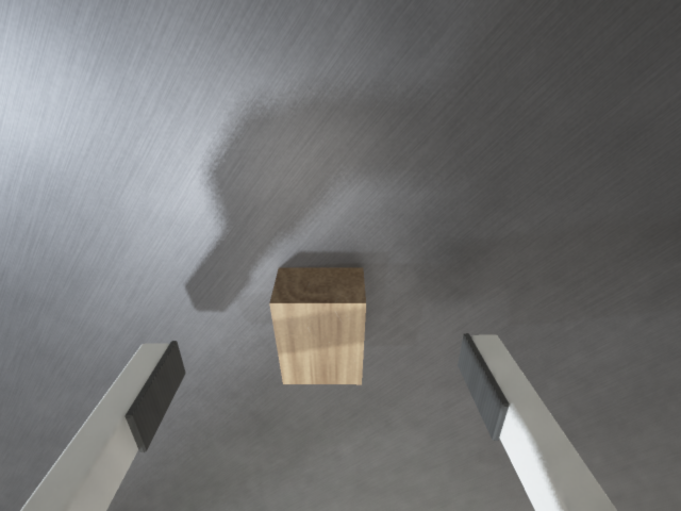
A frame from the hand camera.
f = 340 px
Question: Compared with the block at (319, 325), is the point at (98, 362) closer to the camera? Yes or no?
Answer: No

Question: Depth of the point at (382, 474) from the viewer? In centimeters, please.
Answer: 19.0 cm

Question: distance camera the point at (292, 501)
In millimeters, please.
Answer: 213 mm

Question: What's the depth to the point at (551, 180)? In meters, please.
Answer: 0.089 m

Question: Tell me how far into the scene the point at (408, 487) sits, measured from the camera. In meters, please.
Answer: 0.199 m

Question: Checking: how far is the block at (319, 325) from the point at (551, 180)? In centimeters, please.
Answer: 7.3 cm

